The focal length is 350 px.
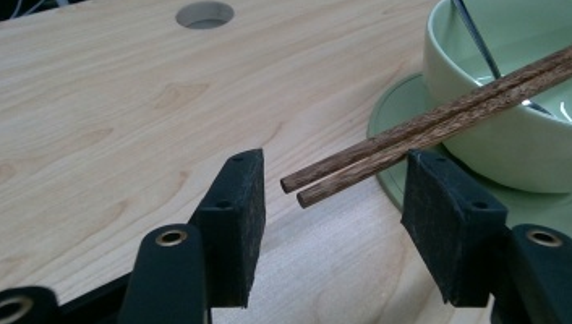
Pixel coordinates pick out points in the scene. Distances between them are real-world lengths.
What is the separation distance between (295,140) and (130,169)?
9.4 centimetres

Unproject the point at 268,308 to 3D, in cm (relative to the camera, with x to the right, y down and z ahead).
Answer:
(-0.7, 6.1, 14.8)

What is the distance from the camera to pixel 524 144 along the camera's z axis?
0.13 m

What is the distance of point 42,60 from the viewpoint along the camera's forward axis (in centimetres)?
26.7

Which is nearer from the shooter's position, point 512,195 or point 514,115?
point 514,115

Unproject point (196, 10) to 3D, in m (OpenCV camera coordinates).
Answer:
(-0.079, -0.135, 0.315)

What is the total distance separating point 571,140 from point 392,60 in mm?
157

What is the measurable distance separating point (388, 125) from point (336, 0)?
6.74 inches

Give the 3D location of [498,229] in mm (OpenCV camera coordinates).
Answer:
(43, 14, 69)

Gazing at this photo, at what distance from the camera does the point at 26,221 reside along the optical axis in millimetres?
179

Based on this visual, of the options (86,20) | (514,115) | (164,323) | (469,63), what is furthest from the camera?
(86,20)

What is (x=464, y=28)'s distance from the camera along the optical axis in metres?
0.20

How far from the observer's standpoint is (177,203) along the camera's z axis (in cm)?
18.3

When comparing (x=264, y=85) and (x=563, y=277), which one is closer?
(x=563, y=277)

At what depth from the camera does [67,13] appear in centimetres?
31.3

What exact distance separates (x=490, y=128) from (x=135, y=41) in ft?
0.86

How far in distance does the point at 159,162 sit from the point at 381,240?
0.13 meters

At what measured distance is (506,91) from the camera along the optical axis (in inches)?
5.10

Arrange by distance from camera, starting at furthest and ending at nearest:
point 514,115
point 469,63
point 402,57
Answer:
point 402,57 > point 469,63 > point 514,115

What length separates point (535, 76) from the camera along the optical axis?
129mm

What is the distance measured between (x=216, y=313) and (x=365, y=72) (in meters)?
0.19

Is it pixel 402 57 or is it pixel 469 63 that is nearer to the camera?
pixel 469 63

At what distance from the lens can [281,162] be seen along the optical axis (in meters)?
0.20
